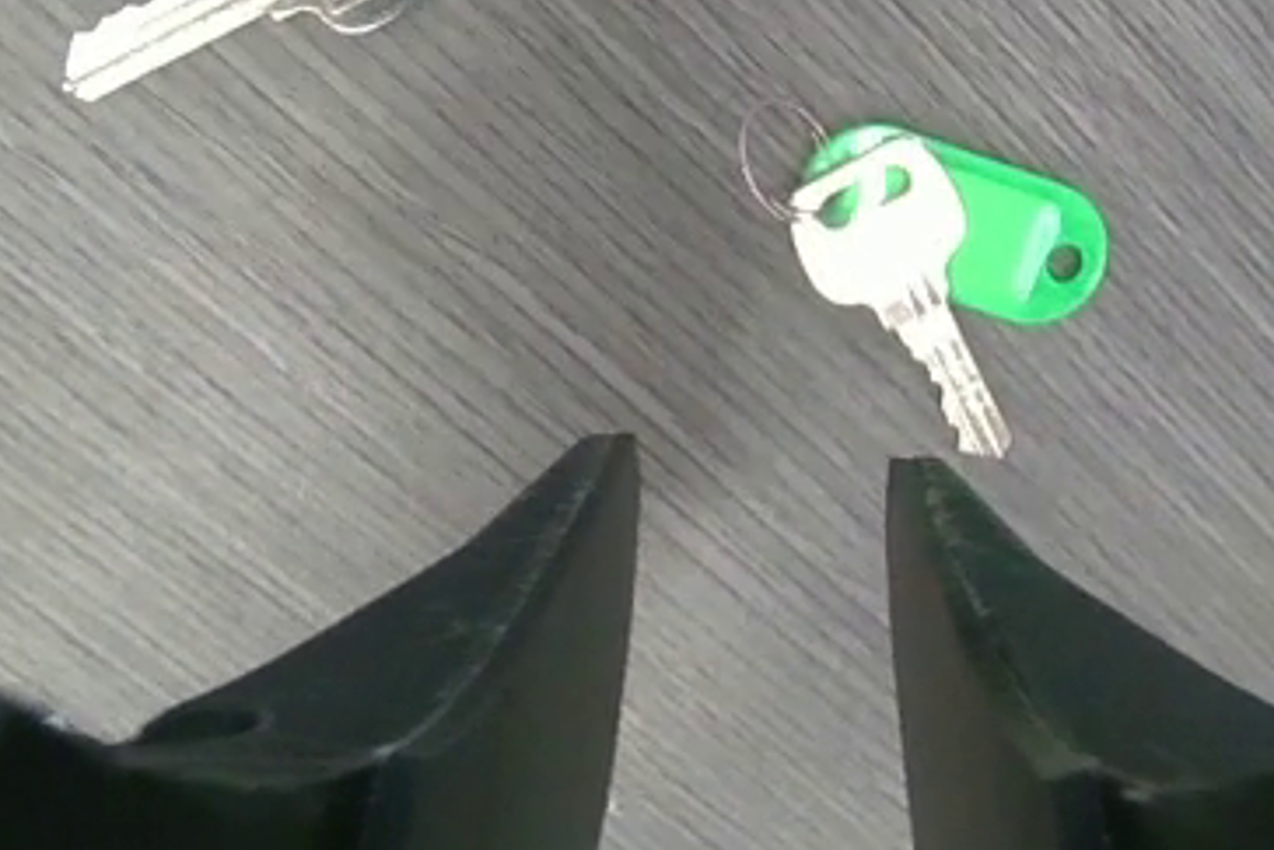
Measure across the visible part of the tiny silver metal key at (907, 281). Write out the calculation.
True span ≈ 5.2 cm
Endpoints: (847, 161), (994, 455)
Span in pixels = √((994 − 847)² + (455 − 161)²) = 329 px
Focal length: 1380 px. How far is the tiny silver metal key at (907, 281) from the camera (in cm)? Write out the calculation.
Distance from the camera = focal length × true span / span in pixels = 1380 × 5.2 / 329 = 21.8 cm
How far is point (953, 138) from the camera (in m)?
0.206
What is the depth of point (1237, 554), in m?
0.227
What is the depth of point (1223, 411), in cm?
22.2
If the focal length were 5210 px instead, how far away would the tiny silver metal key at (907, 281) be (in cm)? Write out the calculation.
Distance from the camera = focal length × true span / span in pixels = 5210 × 5.2 / 329 = 82.3 cm
